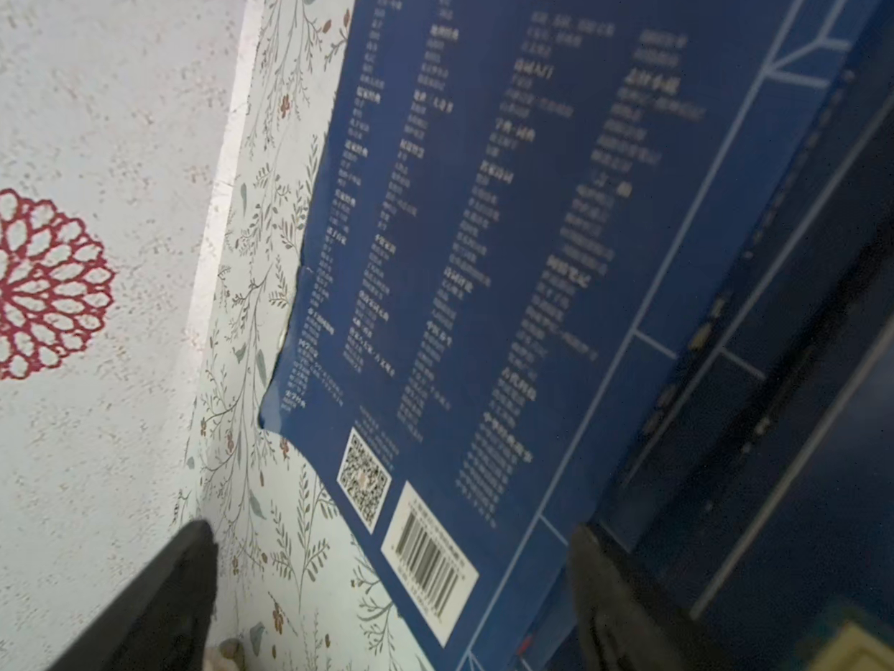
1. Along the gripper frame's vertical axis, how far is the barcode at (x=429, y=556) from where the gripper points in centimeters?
4.8 cm down.
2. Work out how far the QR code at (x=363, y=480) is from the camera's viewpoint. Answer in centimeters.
17.2 cm.
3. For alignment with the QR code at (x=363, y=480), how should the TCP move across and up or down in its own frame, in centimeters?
1.2 cm left and 4.9 cm down.
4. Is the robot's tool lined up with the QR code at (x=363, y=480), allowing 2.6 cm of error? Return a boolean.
False
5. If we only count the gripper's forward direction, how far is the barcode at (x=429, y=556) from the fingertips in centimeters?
3.3 cm.
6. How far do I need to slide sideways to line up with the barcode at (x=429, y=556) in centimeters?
1.0 cm right.
